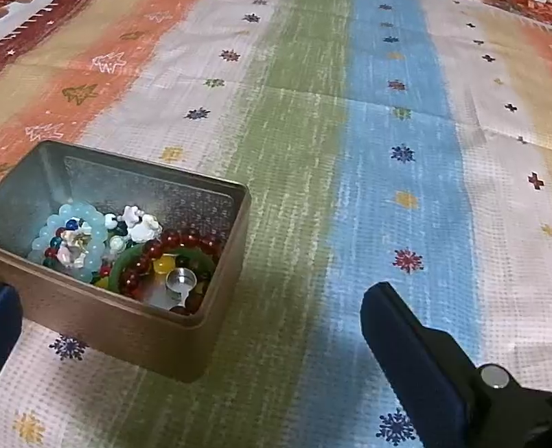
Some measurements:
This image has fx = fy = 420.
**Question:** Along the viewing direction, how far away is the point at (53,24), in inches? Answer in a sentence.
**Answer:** The point at (53,24) has a depth from the camera of 19.5 in.

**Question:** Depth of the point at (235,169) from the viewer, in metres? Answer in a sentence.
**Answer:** The depth of the point at (235,169) is 0.334 m.

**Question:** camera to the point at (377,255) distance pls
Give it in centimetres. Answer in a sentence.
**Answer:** The point at (377,255) sits 28.7 cm from the camera.

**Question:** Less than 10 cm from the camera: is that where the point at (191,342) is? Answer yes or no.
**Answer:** no

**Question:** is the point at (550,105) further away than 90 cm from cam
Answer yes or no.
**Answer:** no

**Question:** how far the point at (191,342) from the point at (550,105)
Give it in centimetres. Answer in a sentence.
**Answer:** The distance from the point at (191,342) to the point at (550,105) is 51.0 cm.

